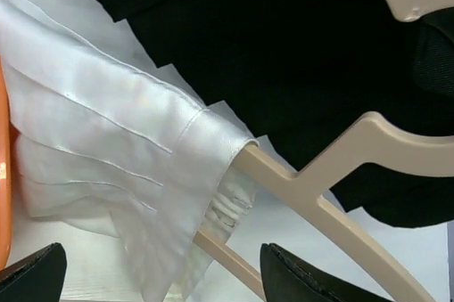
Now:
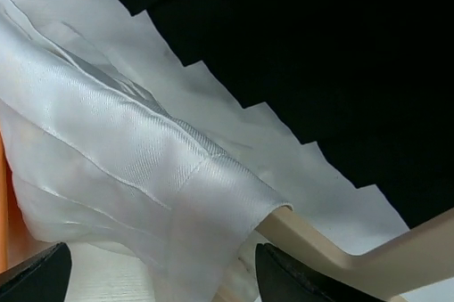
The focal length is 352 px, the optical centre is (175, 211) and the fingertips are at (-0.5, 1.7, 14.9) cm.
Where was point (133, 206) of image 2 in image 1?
[139, 154]
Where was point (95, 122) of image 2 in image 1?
[112, 88]
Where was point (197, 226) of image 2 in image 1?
[191, 165]
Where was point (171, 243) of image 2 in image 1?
[167, 185]
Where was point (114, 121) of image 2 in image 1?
[128, 87]
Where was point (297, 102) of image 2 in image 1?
[250, 99]
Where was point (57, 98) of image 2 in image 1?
[79, 70]
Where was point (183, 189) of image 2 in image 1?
[182, 134]
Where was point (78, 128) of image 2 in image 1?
[97, 93]
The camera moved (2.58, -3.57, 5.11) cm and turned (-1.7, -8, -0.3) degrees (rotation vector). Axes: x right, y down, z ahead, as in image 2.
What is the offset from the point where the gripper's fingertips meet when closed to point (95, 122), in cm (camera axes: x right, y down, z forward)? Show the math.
Match in image 1: (112, 88)
Lens distortion: small
With the camera's turn undone = (112, 88) rotated by (1.7, 8, 0.3) degrees = (162, 78)
Parallax in x = 162 - 95 = 67 px
Pixels from centre = 162 - 175 = -13 px
Depth = (focal length · move right - pixels from centre · move ahead) / parallax = (352 · 2.58 - (-13) · 5.11) / 67 = (908.16 - (-66.43)) / 67 = 974.59 / 67 = 14.5 cm
Right of the camera = (x - centre x) · depth / focal length = (95 - 175) · 14.5 / 352 = -3.3 cm
Down from the camera = (y - centre y) · depth / focal length = (122 - 211) · 14.5 / 352 = -3.7 cm
Offset = (right, down, depth) - fingertips = (-3.3, -3.7, 14.5) - (-0.5, 1.7, 14.9) = (-2.8, -5.4, -0.4) cm
Between the fingers? no
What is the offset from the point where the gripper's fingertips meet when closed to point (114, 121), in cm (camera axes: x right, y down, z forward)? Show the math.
Match in image 1: (128, 87)
Lens distortion: small
With the camera's turn undone = (128, 87) rotated by (1.7, 8, 0.3) degrees = (178, 76)
Parallax in x = 178 - 114 = 64 px
Pixels from centre = 178 - 175 = 3 px
Depth = (focal length · move right - pixels from centre · move ahead) / parallax = (352 · 2.58 - 3 · 5.11) / 64 = (908.16 - 15.33) / 64 = 892.83 / 64 = 14.0 cm
Right of the camera = (x - centre x) · depth / focal length = (114 - 175) · 14.0 / 352 = -2.4 cm
Down from the camera = (y - centre y) · depth / focal length = (121 - 211) · 14.0 / 352 = -3.6 cm
Offset = (right, down, depth) - fingertips = (-2.4, -3.6, 14.0) - (-0.5, 1.7, 14.9) = (-1.9, -5.3, -0.9) cm
Between the fingers? no
